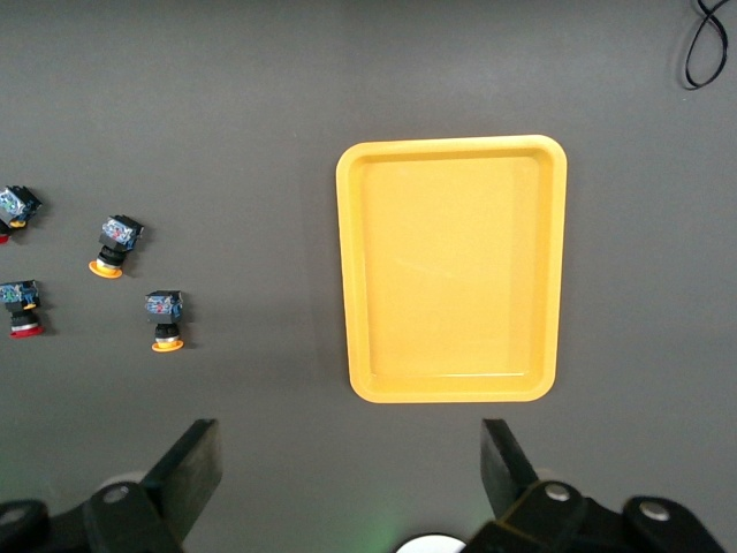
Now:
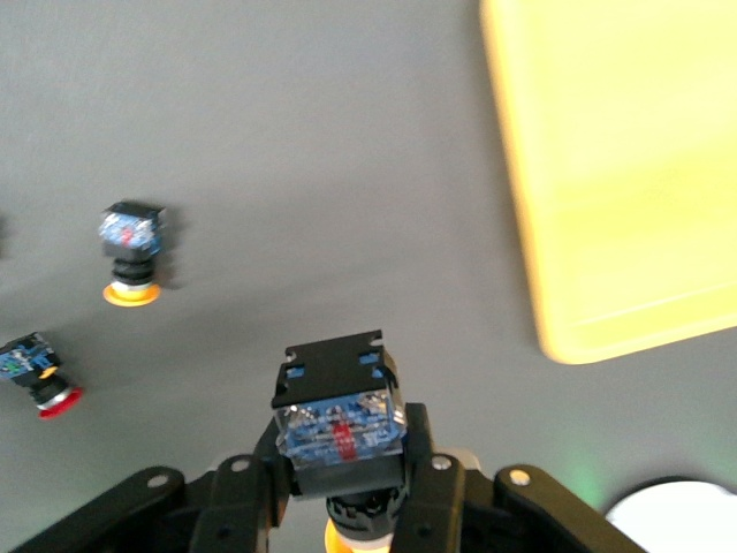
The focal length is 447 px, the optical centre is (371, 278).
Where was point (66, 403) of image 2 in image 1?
[29, 332]
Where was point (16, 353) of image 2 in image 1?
[17, 287]
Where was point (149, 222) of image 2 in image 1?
[132, 230]
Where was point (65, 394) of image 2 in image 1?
[31, 326]
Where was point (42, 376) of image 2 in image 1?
[25, 307]
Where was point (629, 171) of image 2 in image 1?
[415, 282]
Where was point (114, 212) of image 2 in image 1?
[115, 219]
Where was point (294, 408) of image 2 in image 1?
moved
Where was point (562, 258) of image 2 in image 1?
[372, 326]
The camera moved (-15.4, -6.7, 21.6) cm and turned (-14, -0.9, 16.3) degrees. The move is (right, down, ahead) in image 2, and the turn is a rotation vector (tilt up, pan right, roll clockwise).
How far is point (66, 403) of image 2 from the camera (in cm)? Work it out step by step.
In image 1: (29, 332)
Lens distortion: small
With the camera's turn undone = (29, 332) rotated by (14, 0.9, -16.3) degrees = (61, 314)
Parallax in y = 314 − 403 = -89 px
Pixels from centre = 314 − 278 = 36 px
Depth = (focal length × move down − pixels from centre × move ahead) ÷ parallax = (447 × (-6.7) − 36 × 21.6) ÷ (-89) = (-2994.9 − 777.6) ÷ (-89) = -3772.5 ÷ (-89) = 42.4 cm
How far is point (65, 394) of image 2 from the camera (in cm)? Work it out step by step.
In image 1: (31, 326)
Lens distortion: small
With the camera's turn undone = (31, 326) rotated by (14, 0.9, -16.3) degrees = (60, 308)
Parallax in y = 308 − 394 = -86 px
Pixels from centre = 308 − 278 = 30 px
Depth = (focal length × move down − pixels from centre × move ahead) ÷ parallax = (447 × (-6.7) − 30 × 21.6) ÷ (-86) = (-2994.9 − 648) ÷ (-86) = -3642.9 ÷ (-86) = 42.4 cm
